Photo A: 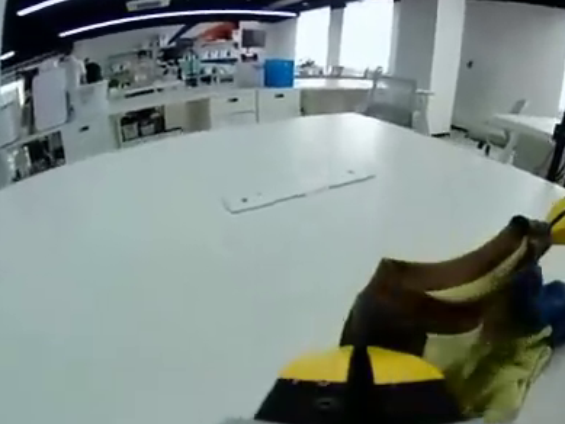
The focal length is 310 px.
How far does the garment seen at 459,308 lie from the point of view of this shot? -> Around 130 millimetres.
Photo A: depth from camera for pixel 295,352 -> Around 247 millimetres.
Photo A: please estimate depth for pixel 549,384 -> Around 159 millimetres.
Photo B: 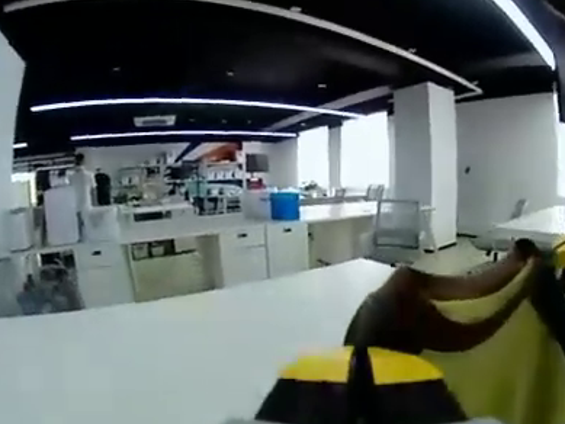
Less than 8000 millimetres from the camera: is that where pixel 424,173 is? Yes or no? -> Yes.
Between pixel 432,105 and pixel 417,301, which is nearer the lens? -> Pixel 417,301.
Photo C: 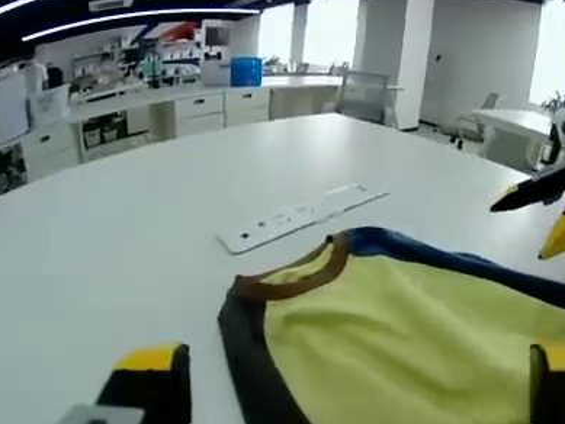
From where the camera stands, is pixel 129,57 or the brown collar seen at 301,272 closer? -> The brown collar seen at 301,272.
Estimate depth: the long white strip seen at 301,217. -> Around 435 millimetres.
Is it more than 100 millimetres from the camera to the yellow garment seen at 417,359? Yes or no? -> Yes.
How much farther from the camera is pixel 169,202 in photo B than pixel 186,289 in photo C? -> 5177 millimetres.
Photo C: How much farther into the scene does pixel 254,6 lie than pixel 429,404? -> Around 6001 millimetres.
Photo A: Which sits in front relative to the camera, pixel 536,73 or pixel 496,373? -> Pixel 496,373.
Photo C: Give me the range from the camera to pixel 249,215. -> Around 446 millimetres.
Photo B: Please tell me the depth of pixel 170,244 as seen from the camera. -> Around 4728 millimetres.
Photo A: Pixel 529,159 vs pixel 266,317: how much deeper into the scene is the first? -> Around 1559 millimetres.
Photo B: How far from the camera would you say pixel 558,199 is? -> Around 3192 millimetres.
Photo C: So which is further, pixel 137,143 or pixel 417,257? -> Pixel 137,143.
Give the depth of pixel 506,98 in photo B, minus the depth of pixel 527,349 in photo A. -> 3655 millimetres.
